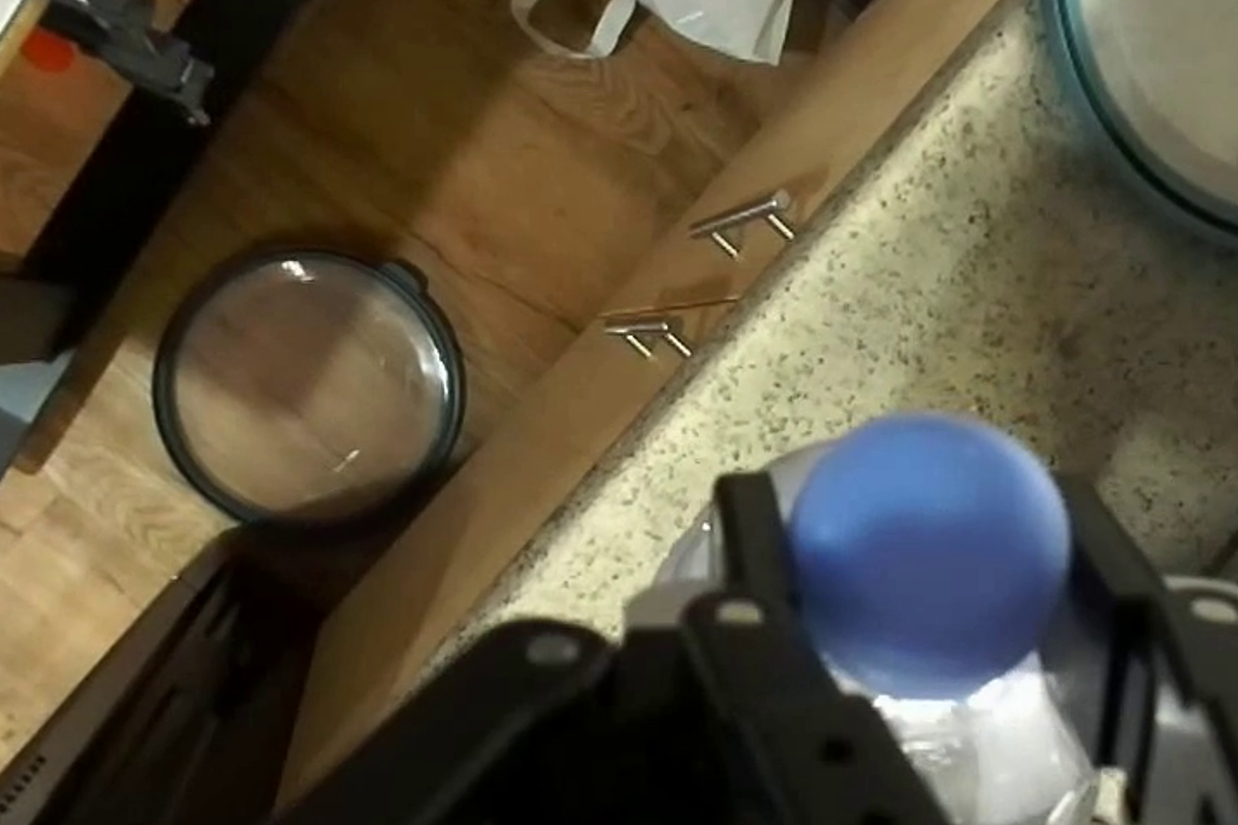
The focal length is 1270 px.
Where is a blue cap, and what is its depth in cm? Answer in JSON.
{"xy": [931, 543], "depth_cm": 14.8}
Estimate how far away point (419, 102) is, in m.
1.282
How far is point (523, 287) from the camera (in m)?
1.324
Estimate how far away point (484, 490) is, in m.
1.019
